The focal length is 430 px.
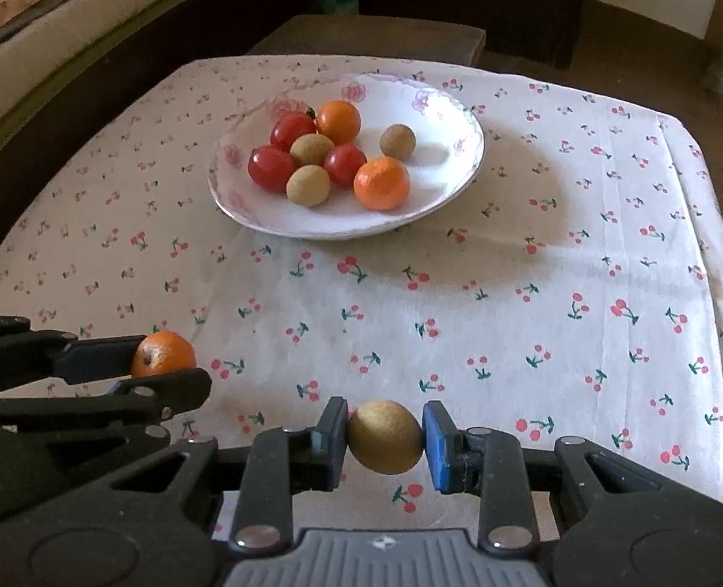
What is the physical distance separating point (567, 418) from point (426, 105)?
0.791ft

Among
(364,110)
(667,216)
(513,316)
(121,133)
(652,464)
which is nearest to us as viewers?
(652,464)

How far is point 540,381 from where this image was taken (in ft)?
0.650

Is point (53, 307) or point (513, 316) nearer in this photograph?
point (513, 316)

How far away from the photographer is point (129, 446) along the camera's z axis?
0.337 ft

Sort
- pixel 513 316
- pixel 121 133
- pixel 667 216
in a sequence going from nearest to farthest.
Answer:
pixel 513 316
pixel 667 216
pixel 121 133

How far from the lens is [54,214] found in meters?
0.307

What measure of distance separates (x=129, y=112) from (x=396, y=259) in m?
0.363

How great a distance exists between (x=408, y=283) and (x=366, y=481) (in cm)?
10.9

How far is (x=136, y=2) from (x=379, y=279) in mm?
476

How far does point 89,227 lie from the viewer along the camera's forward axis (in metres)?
0.294

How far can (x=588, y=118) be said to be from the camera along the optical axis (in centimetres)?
31.7

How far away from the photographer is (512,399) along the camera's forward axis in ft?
0.642

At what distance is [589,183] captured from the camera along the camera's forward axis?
0.894 ft

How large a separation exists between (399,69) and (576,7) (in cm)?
70.8

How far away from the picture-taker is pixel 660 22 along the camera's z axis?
872 mm

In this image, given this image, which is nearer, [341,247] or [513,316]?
[513,316]

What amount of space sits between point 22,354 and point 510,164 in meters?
0.314

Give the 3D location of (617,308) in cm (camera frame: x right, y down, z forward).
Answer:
(14.6, 0.7, 21.4)

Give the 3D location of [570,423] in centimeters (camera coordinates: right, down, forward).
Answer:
(10.1, 6.3, 18.4)

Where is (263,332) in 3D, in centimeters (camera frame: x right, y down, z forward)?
(-5.4, 2.1, 23.0)

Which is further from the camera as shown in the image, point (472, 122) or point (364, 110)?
point (364, 110)

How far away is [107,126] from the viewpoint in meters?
0.381
